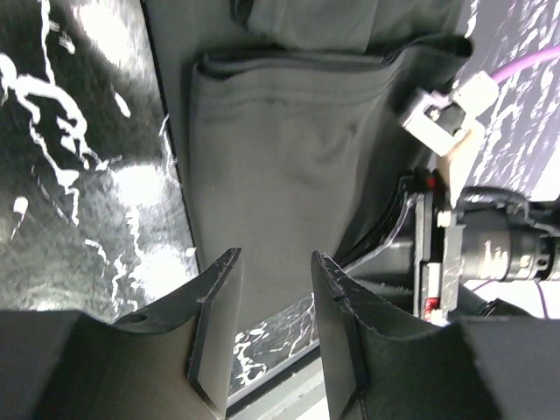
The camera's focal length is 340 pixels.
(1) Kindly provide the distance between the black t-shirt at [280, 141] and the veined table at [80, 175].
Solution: 107 mm
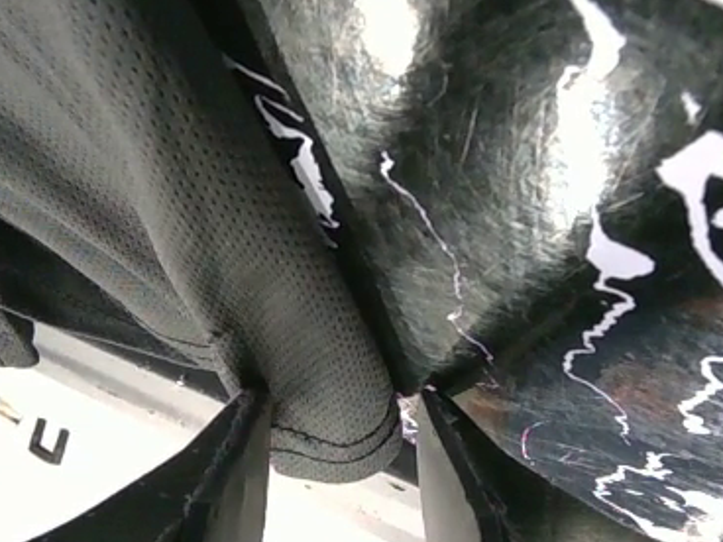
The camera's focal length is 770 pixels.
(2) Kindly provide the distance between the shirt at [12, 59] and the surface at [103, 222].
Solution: 38 mm
